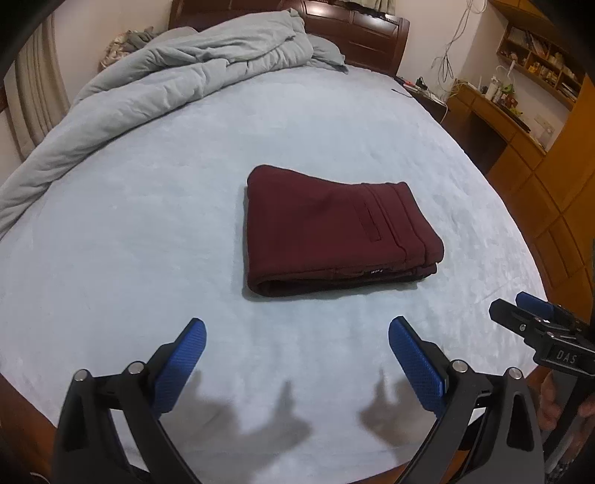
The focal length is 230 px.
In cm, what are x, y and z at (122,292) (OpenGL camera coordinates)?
(-24.2, -5.7, -25.0)

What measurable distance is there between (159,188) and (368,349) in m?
0.438

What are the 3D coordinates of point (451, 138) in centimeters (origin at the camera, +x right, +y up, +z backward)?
(74.2, 53.8, -80.5)

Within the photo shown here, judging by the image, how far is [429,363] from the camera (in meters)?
0.070

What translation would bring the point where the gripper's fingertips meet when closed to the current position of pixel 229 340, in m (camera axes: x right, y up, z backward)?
(-0.078, -0.070, -0.119)

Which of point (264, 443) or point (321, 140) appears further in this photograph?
point (321, 140)

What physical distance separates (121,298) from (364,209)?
1.233ft

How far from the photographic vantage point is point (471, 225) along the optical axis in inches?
17.90

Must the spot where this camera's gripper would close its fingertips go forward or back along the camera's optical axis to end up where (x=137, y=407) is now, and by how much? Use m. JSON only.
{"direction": "back", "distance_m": 0.086}

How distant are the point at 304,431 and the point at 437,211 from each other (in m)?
0.506

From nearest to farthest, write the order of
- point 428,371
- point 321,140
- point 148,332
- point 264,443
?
1. point 428,371
2. point 264,443
3. point 148,332
4. point 321,140

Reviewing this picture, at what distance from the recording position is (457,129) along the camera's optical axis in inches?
56.26

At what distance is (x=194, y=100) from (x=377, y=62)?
1.391m

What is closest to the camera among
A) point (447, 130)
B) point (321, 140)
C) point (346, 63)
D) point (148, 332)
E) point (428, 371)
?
point (428, 371)

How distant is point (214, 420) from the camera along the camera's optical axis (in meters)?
0.193

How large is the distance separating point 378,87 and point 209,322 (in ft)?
4.456

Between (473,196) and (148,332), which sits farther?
(473,196)

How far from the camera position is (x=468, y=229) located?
444 mm

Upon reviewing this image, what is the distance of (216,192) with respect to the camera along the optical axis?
1.244 feet

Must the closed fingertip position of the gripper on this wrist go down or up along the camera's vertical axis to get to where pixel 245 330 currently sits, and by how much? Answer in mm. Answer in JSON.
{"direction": "down", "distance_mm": 60}

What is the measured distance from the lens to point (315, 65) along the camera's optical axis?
0.970 metres

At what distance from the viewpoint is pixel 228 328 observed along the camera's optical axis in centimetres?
25.7

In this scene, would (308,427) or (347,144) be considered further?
(347,144)

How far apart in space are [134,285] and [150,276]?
0.091ft

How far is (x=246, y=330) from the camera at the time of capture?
26.0cm

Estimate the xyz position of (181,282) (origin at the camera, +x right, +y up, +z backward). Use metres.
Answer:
(-0.153, -0.041, -0.278)

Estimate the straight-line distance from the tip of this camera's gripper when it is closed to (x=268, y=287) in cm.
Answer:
15.8
